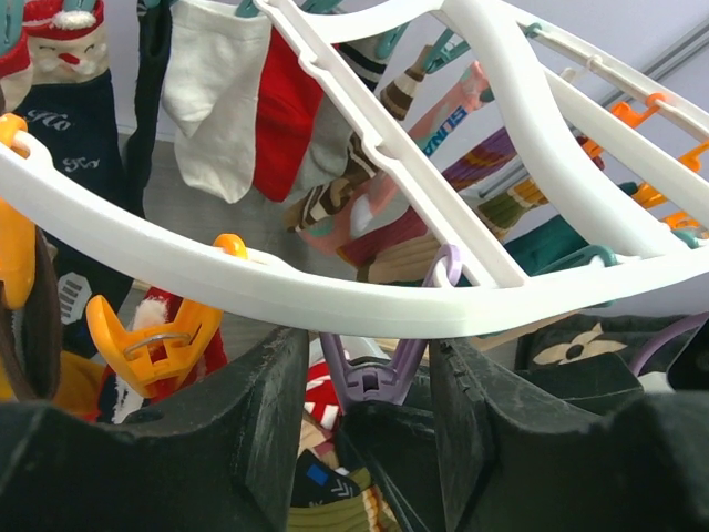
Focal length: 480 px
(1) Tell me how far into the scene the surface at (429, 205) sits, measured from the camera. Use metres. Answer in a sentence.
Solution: The distance from the camera to the surface at (429, 205) is 0.152 metres.
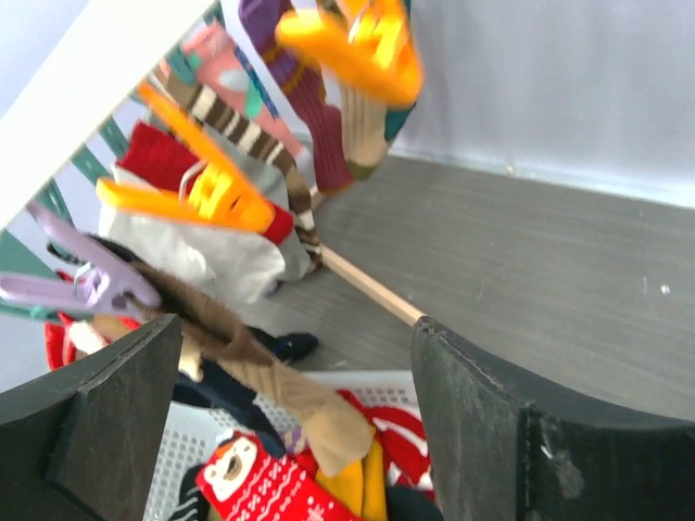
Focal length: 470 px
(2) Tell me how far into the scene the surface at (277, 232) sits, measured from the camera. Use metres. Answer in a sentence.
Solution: The distance from the camera to the surface at (277, 232) is 0.542 metres.
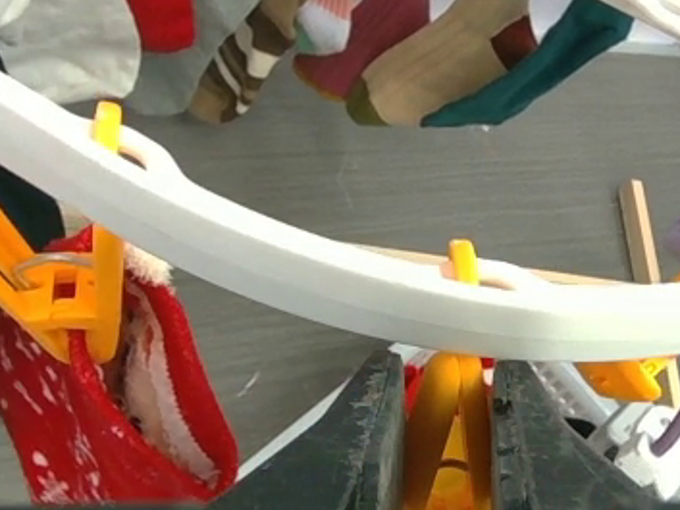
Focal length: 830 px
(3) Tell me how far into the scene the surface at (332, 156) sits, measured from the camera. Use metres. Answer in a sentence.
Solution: The distance from the camera to the surface at (332, 156) is 0.734 metres.
